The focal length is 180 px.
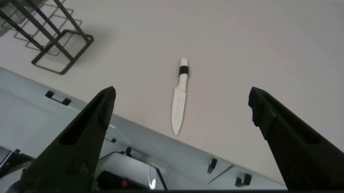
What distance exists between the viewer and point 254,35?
45.3cm

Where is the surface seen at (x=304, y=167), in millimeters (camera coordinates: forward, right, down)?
(72, 55, 30)

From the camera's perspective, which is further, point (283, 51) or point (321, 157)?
point (283, 51)

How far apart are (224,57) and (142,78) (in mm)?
207

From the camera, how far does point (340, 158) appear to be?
0.067m

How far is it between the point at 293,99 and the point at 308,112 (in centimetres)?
3.8

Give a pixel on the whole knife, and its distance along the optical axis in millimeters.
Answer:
(180,97), 383 millimeters

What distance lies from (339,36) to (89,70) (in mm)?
633

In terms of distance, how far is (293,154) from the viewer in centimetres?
7.9

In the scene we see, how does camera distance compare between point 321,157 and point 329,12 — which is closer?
point 321,157

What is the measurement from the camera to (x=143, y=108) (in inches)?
15.29

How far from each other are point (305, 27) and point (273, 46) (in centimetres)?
11.1

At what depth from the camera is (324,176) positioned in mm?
62

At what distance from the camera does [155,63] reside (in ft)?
1.443

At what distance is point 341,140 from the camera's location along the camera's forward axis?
1.055 feet

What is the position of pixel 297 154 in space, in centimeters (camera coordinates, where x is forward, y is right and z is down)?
(7.6, 5.5, 2.6)

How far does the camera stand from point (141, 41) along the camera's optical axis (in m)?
0.475

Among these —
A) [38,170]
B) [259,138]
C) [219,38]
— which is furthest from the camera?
[219,38]
